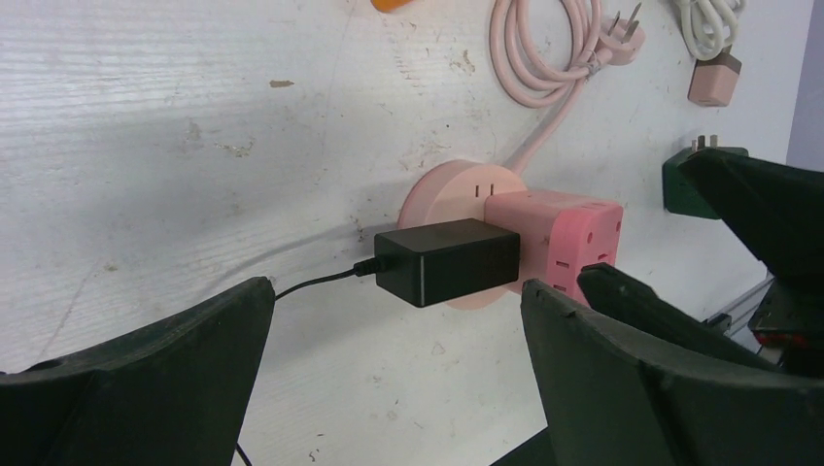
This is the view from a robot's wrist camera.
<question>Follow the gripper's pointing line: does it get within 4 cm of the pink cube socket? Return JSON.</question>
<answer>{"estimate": false}</answer>
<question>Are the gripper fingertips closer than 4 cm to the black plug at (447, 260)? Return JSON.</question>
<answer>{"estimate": false}</answer>
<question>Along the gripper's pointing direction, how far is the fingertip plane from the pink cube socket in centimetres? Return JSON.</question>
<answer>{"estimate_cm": 5.6}</answer>
